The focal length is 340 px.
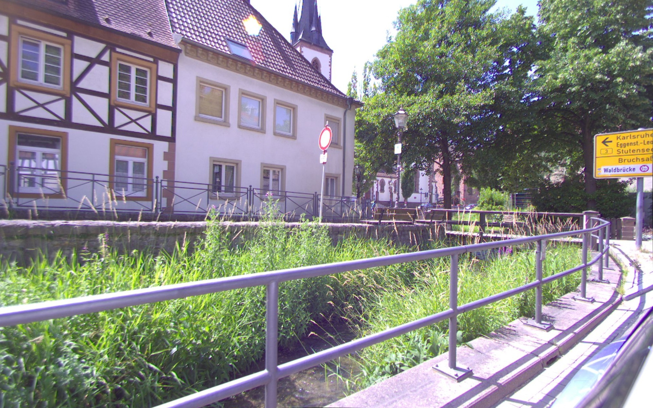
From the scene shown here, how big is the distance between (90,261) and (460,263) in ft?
32.5

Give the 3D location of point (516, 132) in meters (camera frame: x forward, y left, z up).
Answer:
(19.30, -11.12, 3.73)

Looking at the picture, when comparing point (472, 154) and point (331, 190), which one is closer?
point (331, 190)

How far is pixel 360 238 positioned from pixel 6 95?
10232 millimetres

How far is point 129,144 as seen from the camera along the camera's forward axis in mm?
11191

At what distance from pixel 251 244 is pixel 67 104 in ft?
27.4

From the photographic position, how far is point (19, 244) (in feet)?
14.2

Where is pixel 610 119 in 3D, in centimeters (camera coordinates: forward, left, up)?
(1506, -1287, 347)

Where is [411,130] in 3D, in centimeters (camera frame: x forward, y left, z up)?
(1916, -507, 383)

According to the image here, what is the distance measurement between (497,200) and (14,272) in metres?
29.3

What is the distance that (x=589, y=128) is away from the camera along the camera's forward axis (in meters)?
18.2

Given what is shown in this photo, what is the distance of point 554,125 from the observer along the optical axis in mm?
19398

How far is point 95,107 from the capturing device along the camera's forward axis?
1052 centimetres

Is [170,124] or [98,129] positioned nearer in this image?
[98,129]

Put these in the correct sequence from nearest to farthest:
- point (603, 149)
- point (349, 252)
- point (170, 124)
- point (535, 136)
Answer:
point (349, 252)
point (603, 149)
point (170, 124)
point (535, 136)

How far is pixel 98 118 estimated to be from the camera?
34.6ft

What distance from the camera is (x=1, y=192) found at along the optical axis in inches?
360

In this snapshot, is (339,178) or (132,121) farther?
(339,178)

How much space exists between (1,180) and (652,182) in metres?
47.1

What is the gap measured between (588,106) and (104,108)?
21.3m

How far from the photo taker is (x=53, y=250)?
4.51 m

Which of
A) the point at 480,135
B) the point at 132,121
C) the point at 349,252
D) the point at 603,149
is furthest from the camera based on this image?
the point at 480,135

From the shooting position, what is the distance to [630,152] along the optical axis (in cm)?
938
